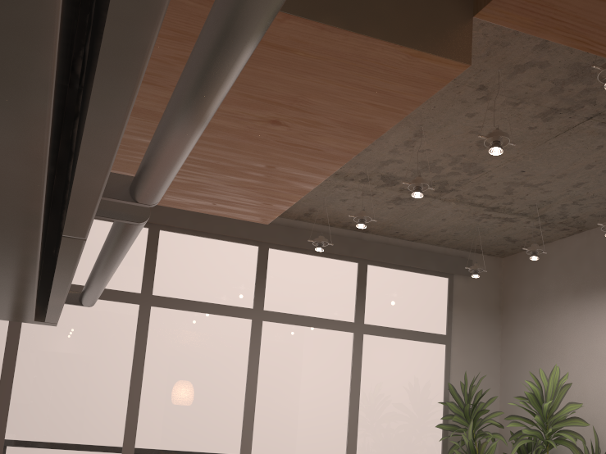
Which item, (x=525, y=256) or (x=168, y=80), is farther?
(x=525, y=256)

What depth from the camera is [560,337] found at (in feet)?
21.7

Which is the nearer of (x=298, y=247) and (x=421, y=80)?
(x=421, y=80)

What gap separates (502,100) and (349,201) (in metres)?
2.16

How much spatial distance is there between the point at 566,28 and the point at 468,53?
0.36 metres

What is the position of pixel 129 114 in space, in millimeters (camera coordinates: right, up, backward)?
(-77, 49, -325)

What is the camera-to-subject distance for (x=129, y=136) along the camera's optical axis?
322 centimetres

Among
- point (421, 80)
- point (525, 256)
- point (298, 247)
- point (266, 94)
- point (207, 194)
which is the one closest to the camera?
point (421, 80)

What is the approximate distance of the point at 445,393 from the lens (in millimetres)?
7060

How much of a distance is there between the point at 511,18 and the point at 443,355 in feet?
16.9

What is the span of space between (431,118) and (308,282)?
8.62ft

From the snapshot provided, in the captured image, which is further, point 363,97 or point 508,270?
point 508,270

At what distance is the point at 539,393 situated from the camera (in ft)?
18.2

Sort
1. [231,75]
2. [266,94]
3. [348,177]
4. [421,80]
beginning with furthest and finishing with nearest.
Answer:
[348,177], [266,94], [421,80], [231,75]

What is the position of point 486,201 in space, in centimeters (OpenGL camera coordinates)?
(151, 21, -601)

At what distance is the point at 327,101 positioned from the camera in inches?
108

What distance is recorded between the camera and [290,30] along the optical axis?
2307 mm

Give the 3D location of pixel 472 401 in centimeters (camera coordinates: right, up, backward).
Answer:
(171, -176, -716)

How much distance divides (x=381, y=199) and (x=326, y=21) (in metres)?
3.97

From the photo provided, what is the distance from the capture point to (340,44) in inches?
93.0

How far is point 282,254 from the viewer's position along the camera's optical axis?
22.3ft

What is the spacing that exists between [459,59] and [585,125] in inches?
97.3

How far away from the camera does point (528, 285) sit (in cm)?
720
